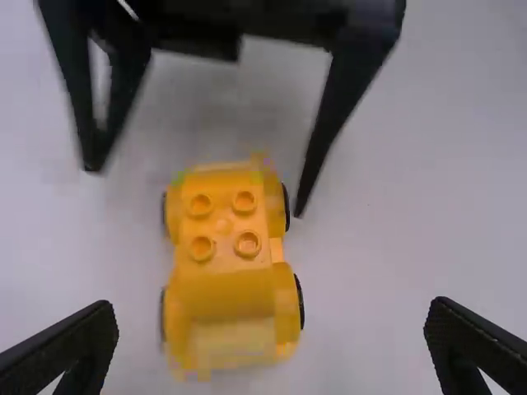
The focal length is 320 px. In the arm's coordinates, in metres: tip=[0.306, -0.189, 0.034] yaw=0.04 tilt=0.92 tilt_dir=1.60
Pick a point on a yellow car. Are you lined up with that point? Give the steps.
Yellow car: pixel (226, 272)
Where the gripper would land, going straight down: (270, 327)
Gap right in the picture ≈ -0.016 m
Gap up in the picture ≈ 0.018 m
Picture right, in the arm's axes = (cos(yaw), sin(yaw)) = (cos(0.04), sin(0.04)) = (0.999, 0.040)
Picture up, in the arm's axes = (-sin(yaw), cos(yaw)) = (-0.040, 0.999)
Move = gap right × picture right + gap up × picture up = -0.016 × (0.999, 0.040) + 0.018 × (-0.040, 0.999) = (-0.017, 0.017) m
New position = tip + move = (0.306, -0.189) + (-0.017, 0.017) = (0.289, -0.172) m
Length of the move = √((-0.017)² + 0.017²) = 0.024 m
Lined up (within 0.02 m)? 0.024 ≥ 0.02, so no
